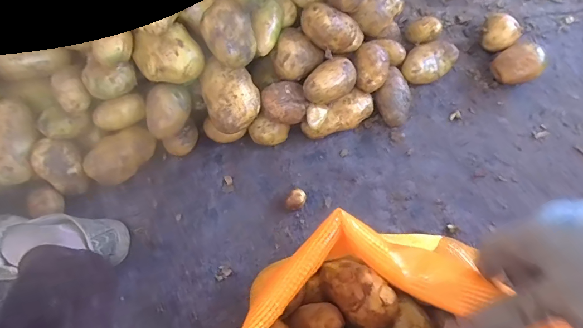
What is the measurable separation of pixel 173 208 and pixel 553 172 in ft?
2.06

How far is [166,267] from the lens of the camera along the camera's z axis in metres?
0.53

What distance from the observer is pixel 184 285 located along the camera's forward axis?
0.52 meters

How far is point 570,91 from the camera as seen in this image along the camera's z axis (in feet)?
2.05

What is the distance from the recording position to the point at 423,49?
0.61 meters

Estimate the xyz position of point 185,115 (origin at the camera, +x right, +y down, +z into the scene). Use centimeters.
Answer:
(-15.9, -7.2, 52.2)

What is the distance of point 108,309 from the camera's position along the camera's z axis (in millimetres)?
436

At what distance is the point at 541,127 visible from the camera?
0.60m

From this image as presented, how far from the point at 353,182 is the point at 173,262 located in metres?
0.31

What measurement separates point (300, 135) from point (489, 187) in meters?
0.32

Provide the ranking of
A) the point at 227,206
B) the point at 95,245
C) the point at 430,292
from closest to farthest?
the point at 430,292 → the point at 95,245 → the point at 227,206

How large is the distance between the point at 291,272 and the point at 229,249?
0.741 ft

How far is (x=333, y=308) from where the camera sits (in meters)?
0.42

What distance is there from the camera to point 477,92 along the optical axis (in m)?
0.63

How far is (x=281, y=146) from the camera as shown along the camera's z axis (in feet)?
1.96

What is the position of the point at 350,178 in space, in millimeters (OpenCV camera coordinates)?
(99, 25, 578)

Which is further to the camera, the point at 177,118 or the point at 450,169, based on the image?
the point at 450,169

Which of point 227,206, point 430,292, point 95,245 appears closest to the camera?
point 430,292

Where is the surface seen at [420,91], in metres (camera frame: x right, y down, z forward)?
(0.235, -0.132, 0.634)

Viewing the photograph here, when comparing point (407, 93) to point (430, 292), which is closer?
point (430, 292)

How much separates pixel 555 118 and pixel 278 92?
0.48 m

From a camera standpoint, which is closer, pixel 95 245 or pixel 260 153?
pixel 95 245

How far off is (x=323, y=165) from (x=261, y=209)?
0.13 metres
